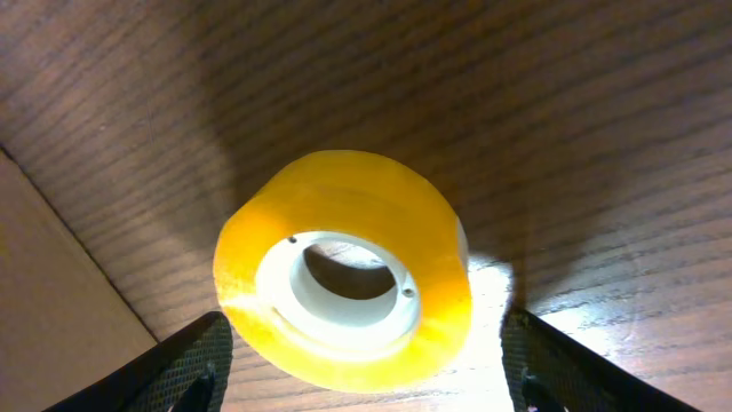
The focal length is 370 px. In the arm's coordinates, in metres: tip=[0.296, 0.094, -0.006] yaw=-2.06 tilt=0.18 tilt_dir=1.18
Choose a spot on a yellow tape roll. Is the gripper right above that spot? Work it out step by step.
Yellow tape roll: pixel (349, 269)
Spot straight below the gripper: (361, 340)
Gap right in the picture ≈ -0.006 m
Gap up in the picture ≈ 0.015 m
Picture right, in the arm's axes = (cos(yaw), sin(yaw)) = (cos(-2.06), sin(-2.06)) = (-0.470, -0.883)
Picture up, in the arm's axes = (-sin(yaw), cos(yaw)) = (0.883, -0.470)
Move = gap right × picture right + gap up × picture up = -0.006 × (-0.470, -0.883) + 0.015 × (0.883, -0.470) = (0.016, -0.002) m
Target = tip + move = (0.296, 0.094) + (0.016, -0.002) = (0.312, 0.092) m
Distance to move = √(0.016² + (-0.002)²) = 0.016 m
Lined up (within 0.02 m)? 0.016 < 0.02, so yes
